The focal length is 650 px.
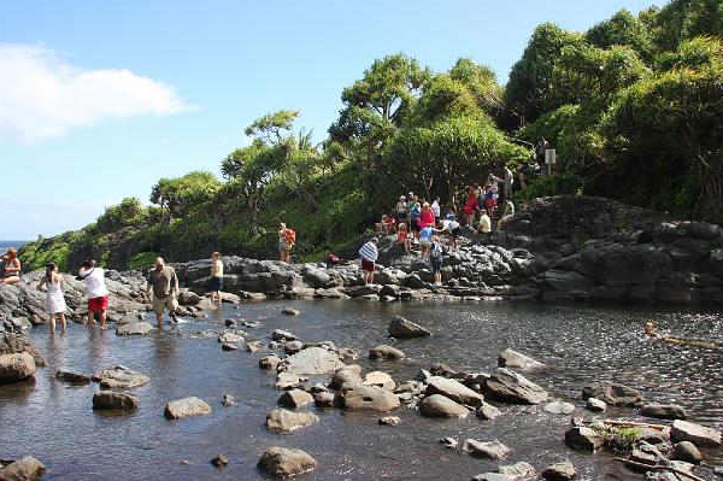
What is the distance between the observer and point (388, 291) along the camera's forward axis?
32701 millimetres

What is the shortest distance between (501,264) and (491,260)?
23.6 inches

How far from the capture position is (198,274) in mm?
36789

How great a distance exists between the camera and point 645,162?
39.5 m

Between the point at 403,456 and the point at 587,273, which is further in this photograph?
the point at 587,273

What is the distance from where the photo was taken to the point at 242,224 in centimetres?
6495

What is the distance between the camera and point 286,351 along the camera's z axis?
18.8 metres

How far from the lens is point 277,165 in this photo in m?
64.5

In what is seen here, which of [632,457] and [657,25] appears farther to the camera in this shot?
[657,25]

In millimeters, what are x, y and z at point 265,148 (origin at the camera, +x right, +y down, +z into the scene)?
(-9808, -9353, 66106)

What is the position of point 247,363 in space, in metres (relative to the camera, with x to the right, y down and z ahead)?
(-3.08, 3.32, 17.36)

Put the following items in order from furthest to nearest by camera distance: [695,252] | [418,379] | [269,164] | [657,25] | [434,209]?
1. [269,164]
2. [657,25]
3. [434,209]
4. [695,252]
5. [418,379]

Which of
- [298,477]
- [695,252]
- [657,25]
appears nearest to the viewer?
[298,477]

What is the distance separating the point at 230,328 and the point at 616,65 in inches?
1306

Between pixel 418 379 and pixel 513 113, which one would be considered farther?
pixel 513 113

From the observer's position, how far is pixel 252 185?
66.5m

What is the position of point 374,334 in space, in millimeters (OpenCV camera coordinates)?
(429, 3223, 22097)

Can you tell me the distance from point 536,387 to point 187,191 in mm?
64276

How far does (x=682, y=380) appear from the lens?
1555cm

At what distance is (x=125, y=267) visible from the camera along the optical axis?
236 feet

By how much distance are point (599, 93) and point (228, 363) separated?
36593 millimetres

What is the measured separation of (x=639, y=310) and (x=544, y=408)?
58.4 ft

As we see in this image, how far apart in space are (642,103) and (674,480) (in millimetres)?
30819
